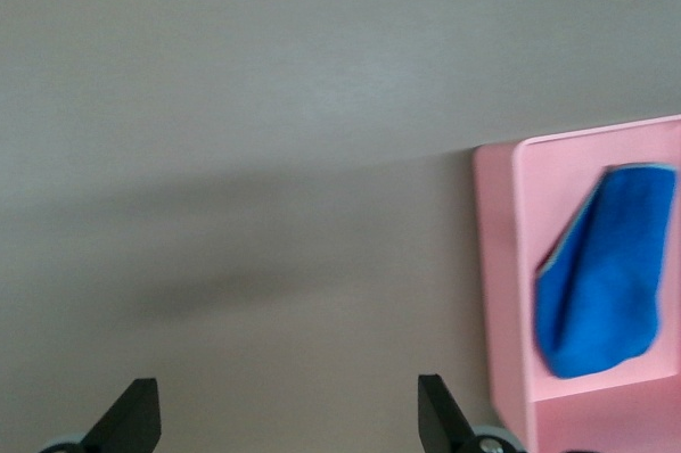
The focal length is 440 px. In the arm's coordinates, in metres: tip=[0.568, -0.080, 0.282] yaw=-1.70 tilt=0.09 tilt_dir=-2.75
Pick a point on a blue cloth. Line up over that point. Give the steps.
Blue cloth: at (598, 282)
Going straight down, the gripper lands at: (292, 227)
Error right in the image: about 0.303 m
Error up in the image: about -0.056 m
Image right, in the arm's axes = (cos(yaw), sin(yaw)) = (cos(-1.70), sin(-1.70)) = (-0.129, -0.992)
Image up, in the arm's axes = (-sin(yaw), cos(yaw)) = (0.992, -0.129)
Move = error right * image right + error up * image up = 0.303 * (-0.129, -0.992) + (-0.056) * (0.992, -0.129) = (-0.095, -0.293) m
Goal = tip + move = (0.568, -0.080) + (-0.095, -0.293) = (0.473, -0.373) m
Length of the move = sqrt((-0.095)^2 + (-0.293)^2) = 0.308 m
Lined up before the move (within 0.02 m)? 0.308 >= 0.02, so no
